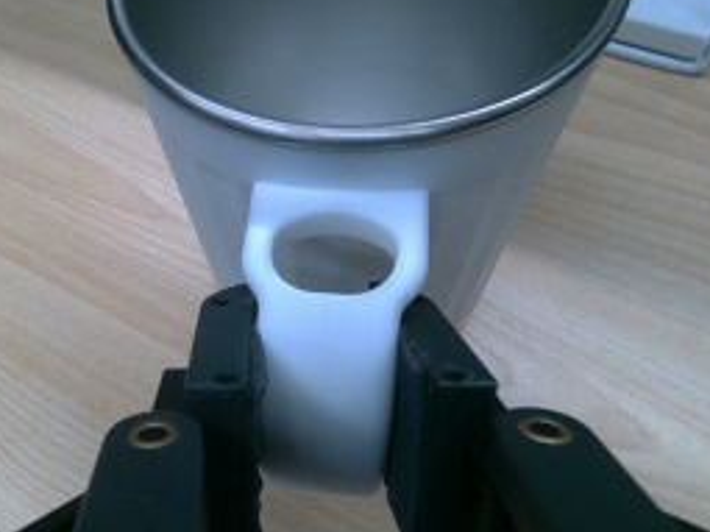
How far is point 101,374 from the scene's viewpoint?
0.169 metres

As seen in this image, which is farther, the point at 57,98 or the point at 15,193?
the point at 57,98

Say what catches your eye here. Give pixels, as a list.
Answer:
- white steel-lined mug (368, 135)

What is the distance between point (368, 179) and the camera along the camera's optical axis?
79mm

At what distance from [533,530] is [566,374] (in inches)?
4.94

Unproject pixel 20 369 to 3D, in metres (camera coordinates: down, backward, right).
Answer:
(0.031, -0.168, -0.100)

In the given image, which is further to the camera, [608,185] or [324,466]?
[608,185]

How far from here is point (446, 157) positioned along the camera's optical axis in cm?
7.9

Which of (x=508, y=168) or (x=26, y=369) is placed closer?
(x=508, y=168)

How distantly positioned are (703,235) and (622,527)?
0.565 feet

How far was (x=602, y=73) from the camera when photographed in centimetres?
24.0

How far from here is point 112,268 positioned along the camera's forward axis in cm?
18.7

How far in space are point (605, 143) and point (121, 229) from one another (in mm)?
167

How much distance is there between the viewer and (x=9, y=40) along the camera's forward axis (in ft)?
0.787

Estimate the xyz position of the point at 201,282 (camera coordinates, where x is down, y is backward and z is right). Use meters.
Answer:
(0.005, -0.186, -0.048)

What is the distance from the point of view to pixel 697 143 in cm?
22.4

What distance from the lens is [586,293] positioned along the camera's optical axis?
7.54 inches
